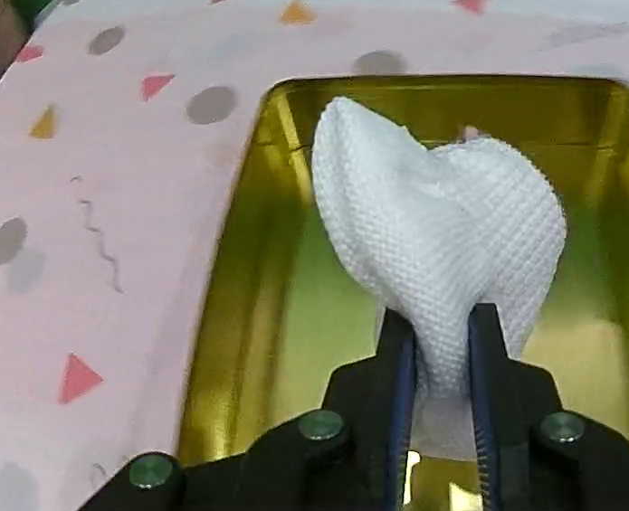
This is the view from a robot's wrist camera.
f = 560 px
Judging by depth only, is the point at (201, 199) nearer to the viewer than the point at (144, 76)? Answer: yes
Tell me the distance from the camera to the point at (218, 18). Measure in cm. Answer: 37.4
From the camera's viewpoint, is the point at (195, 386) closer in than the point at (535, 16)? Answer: yes
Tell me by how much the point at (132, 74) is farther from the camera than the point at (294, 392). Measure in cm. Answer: 13.2
